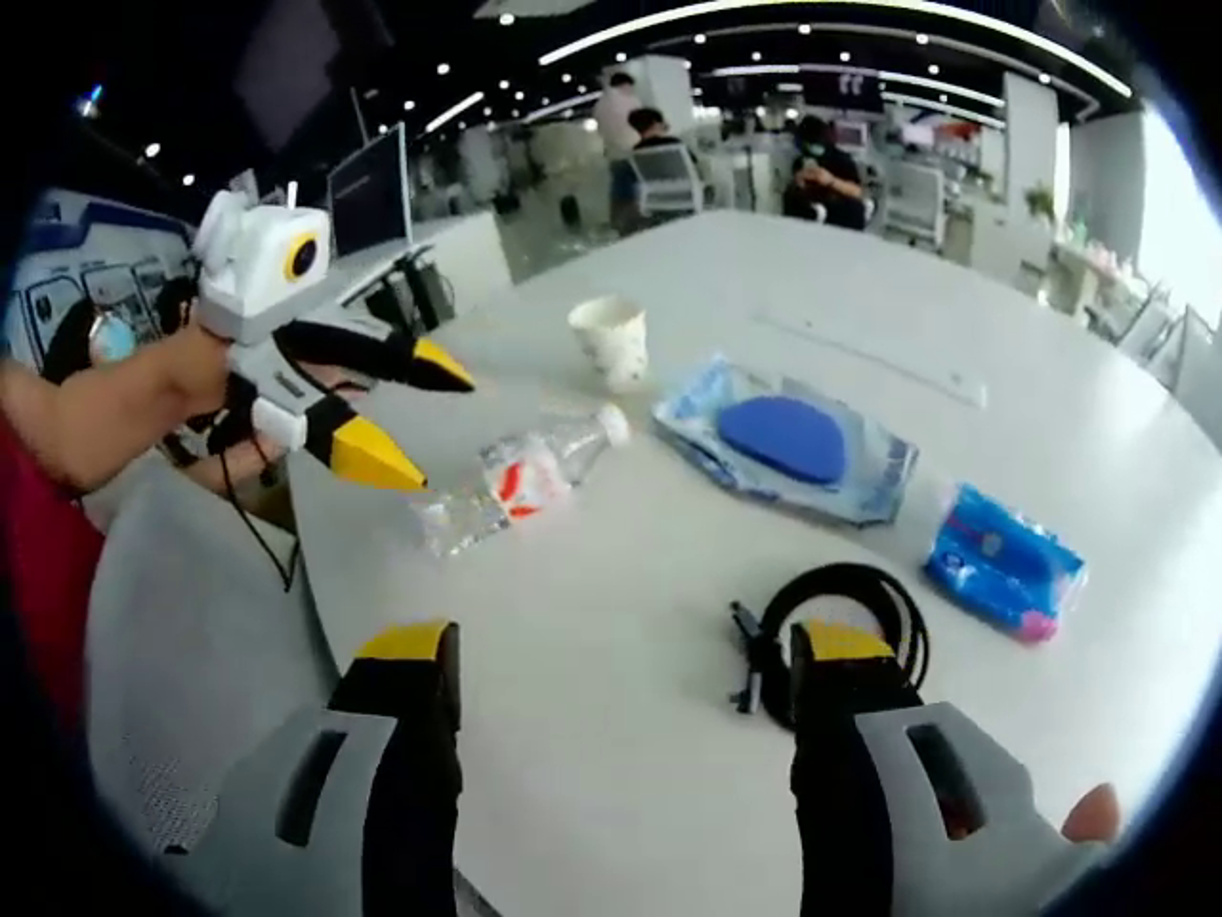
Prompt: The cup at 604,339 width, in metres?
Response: 0.054 metres

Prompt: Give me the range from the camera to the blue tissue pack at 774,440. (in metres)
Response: 0.299 metres

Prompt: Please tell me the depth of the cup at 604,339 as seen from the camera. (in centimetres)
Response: 34.0 centimetres

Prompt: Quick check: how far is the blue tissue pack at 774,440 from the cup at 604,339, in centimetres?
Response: 16.5 centimetres

